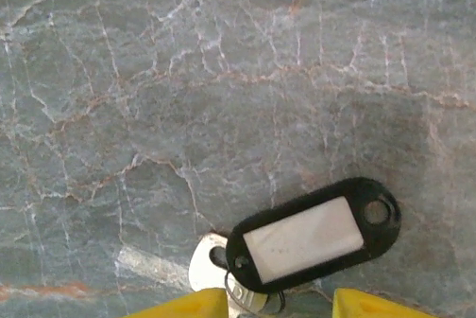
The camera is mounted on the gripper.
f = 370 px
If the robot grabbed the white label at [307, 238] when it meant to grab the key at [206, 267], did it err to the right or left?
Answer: right
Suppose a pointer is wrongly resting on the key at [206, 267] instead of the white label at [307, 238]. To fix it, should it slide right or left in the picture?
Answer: right
